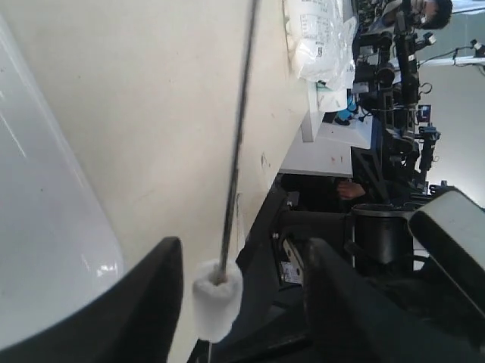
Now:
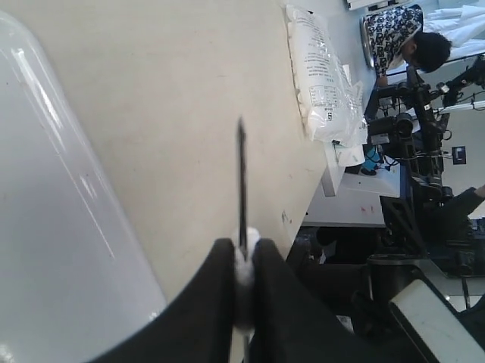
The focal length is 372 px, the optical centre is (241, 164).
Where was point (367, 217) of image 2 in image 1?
[335, 166]
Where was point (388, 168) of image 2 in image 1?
[361, 119]
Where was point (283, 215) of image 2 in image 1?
[263, 157]
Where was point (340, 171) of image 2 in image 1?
[320, 116]
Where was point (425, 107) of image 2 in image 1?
[409, 58]
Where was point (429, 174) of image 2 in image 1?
[403, 127]
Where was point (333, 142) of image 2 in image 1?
[318, 83]
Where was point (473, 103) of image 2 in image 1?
[454, 58]
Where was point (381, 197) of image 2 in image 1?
[352, 147]
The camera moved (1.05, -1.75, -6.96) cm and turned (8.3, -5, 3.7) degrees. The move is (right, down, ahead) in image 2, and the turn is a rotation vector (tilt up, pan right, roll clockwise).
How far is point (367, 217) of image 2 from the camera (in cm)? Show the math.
Match in image 1: (335, 166)
Lens distortion: small
Without the rotation = (335, 166) rotated by (-8.3, 5, -3.7) degrees = (373, 214)
Disparity in x = 373 - 367 = 6 px, too small to triangulate
Depth ~ 166.5 cm
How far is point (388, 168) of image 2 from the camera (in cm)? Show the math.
Match in image 1: (361, 119)
Lens distortion: small
Without the rotation = (361, 119) rotated by (-8.3, 5, -3.7) degrees = (395, 164)
Disparity in x = 395 - 388 = 7 px, too small to triangulate
Depth ~ 172.5 cm
